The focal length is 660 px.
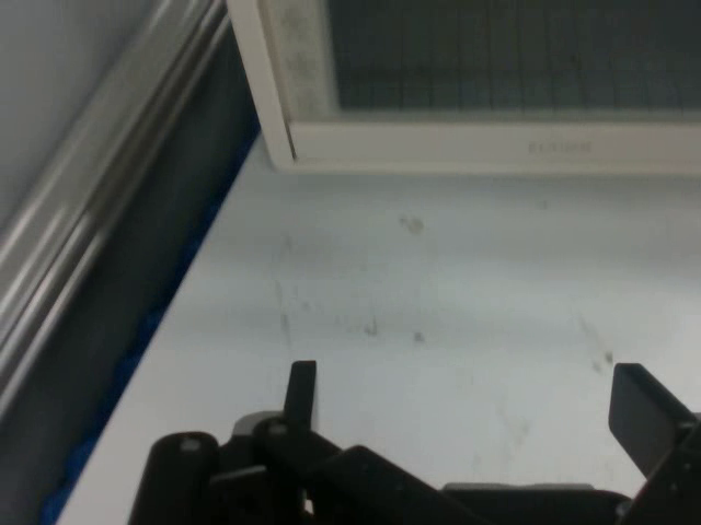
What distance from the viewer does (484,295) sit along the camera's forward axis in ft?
1.532

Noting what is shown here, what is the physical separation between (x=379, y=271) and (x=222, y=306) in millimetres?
118

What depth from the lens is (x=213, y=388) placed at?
18.08 inches

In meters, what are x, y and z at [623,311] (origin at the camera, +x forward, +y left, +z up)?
(0.454, -0.185, -0.034)

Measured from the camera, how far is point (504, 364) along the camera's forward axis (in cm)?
44.4

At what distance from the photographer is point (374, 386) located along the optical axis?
447 mm

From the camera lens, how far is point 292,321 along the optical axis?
0.474 meters

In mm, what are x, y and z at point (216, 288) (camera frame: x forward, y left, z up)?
(494, 101, -20)

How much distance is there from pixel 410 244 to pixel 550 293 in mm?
105

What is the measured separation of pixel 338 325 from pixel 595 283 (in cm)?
18.1

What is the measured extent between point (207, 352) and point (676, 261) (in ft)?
1.098

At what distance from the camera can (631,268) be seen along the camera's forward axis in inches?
18.37

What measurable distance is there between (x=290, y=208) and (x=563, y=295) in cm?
21.4

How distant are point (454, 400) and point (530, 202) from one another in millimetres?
163

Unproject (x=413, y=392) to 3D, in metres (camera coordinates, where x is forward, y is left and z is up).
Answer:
(0.442, -0.041, -0.087)

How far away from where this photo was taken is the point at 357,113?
0.452m

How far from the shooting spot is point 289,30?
0.392 metres

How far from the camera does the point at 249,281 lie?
1.617 feet
